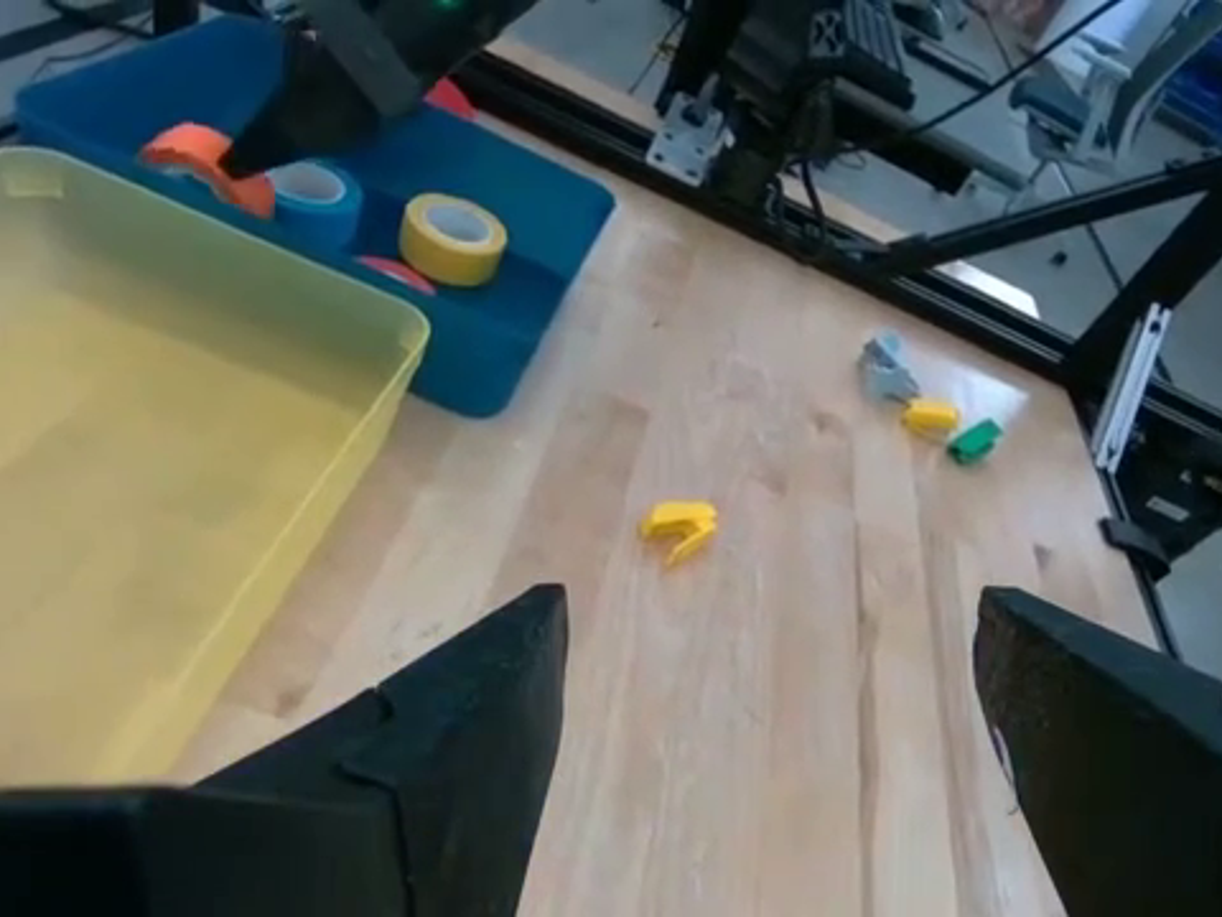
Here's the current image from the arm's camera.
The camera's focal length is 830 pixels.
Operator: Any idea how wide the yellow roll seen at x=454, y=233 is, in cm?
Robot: Something like 5.6 centimeters.
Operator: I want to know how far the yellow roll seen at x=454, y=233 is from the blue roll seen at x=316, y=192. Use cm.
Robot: My estimate is 7.8 centimeters.
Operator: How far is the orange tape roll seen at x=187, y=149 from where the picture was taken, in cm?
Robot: Roughly 39.4 centimeters from the viewpoint.
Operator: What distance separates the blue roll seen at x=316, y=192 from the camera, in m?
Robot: Roughly 0.469 meters from the viewpoint.
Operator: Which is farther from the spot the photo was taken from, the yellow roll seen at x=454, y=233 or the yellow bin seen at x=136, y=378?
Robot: The yellow roll, I'd say.
